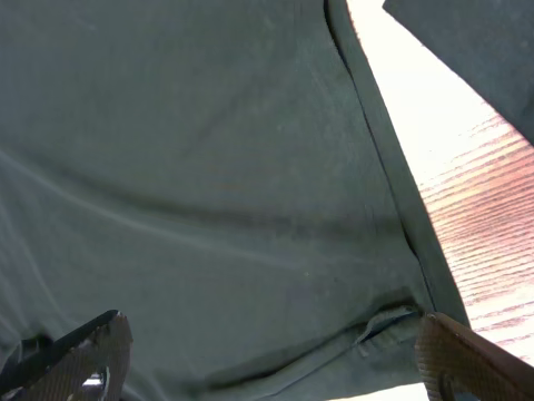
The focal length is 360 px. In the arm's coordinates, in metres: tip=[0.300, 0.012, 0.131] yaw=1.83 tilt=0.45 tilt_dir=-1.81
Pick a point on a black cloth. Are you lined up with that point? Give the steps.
Black cloth: pixel (178, 189)
Going straight down, the gripper lands at: (365, 210)
Offset right in the image ≈ -0.142 m
Offset up in the image ≈ 0.002 m
Image right, in the arm's axes = (cos(yaw), sin(yaw)) = (cos(1.83), sin(1.83)) = (-0.256, 0.967)
Image up, in the arm's axes = (-sin(yaw), cos(yaw)) = (-0.967, -0.256)
Move = offset right × image right + offset up × image up = -0.142 × (-0.256, 0.967) + 0.002 × (-0.967, -0.256) = (0.034, -0.138) m
New position = tip + move = (0.300, 0.012) + (0.034, -0.138) = (0.334, -0.126) m
Length of the move = √(0.034² + (-0.138)²) = 0.142 m
Lined up (within 0.02 m)? 0.142 ≥ 0.02, so no
